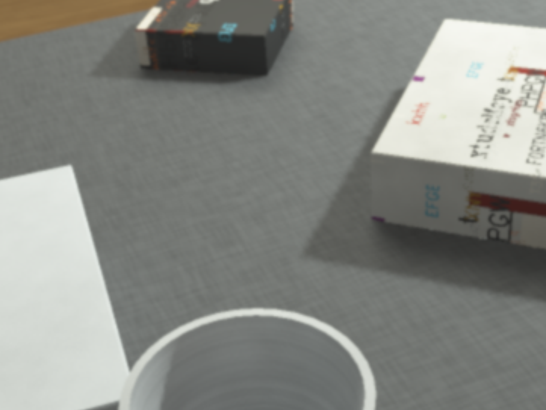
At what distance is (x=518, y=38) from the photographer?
548 mm

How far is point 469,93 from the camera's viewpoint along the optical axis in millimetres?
500

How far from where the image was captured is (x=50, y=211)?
0.413 metres

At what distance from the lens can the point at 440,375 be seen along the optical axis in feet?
1.289

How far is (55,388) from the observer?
0.327 metres

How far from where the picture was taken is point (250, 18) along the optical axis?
2.034 ft

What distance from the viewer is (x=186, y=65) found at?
0.624 m

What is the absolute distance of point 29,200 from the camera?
421 millimetres

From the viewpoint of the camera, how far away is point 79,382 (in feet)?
1.080

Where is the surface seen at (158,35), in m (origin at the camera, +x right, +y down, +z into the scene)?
(-0.072, -0.107, 0.616)

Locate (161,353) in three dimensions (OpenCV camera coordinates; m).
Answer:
(-0.035, 0.046, 0.304)
